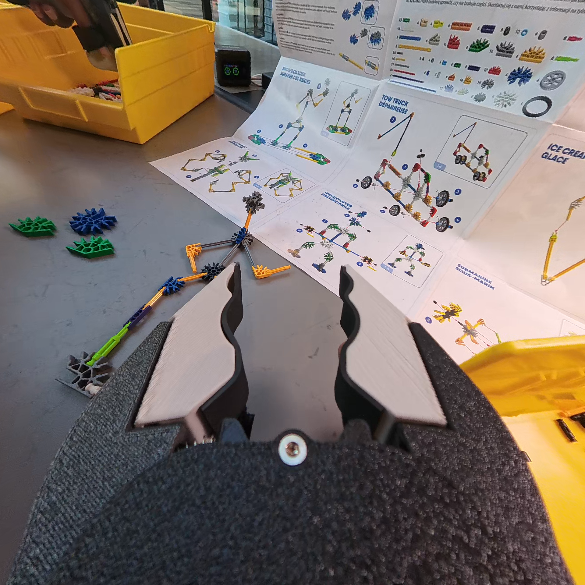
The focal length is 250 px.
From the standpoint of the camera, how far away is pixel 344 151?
1.141 ft

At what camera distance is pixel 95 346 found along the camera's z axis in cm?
17.6

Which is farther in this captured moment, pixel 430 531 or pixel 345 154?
pixel 345 154

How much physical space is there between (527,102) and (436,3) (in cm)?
12.8

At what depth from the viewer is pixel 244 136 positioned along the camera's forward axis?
39.7 cm

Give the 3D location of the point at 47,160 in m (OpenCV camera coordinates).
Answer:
(-0.305, -0.164, 0.306)

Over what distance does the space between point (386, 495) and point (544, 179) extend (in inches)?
12.92

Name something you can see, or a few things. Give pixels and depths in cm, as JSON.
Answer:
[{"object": "grey table", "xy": [95, 316], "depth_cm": 19.0}, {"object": "large unfolded instruction sheet", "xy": [395, 164], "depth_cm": 31.4}]

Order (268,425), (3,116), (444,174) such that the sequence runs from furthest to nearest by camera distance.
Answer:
1. (3,116)
2. (444,174)
3. (268,425)

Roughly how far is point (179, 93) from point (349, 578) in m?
0.546

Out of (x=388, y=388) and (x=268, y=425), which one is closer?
(x=388, y=388)

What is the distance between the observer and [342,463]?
5.0cm

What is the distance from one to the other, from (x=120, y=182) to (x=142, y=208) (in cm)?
6.0

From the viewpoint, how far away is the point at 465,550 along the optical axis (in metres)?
0.040

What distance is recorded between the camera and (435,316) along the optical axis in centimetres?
22.7

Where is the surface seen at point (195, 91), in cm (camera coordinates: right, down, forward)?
(-17.3, -36.0, 43.9)

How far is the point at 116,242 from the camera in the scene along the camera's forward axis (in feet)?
0.784

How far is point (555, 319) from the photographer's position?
23.9 cm
